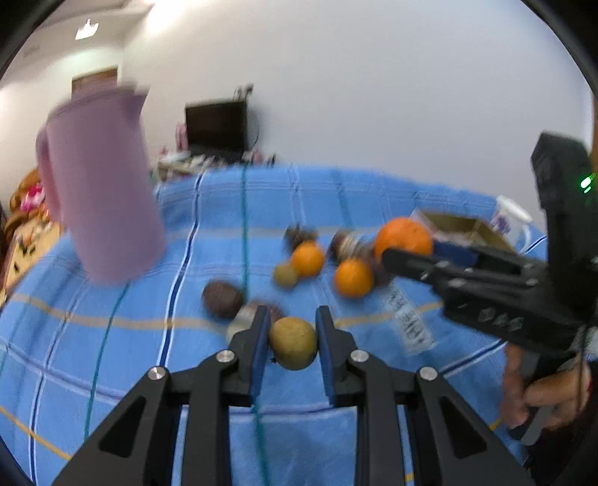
Prompt: How far does the camera sit from the spot at (x=103, y=191), in cm?
Response: About 17.0 cm.

Prompt: Distance from camera to the spot at (x=382, y=139): does it exceed 90 cm?
Response: Yes.

Prompt: Estimate the distance between the camera and the spot at (x=338, y=350). I need it in cm.
Response: About 8.4 cm.

Prompt: Does the spot at (x=361, y=242) sit beyond the 60 cm mark from the camera?
Response: No.

Prompt: closest to cam between the spot at (x=311, y=236) and the spot at (x=323, y=320)?
Response: The spot at (x=323, y=320).

Prompt: Compute the depth of the spot at (x=377, y=413) in camera coordinates. I need it in cm.
Response: About 5.1 cm.

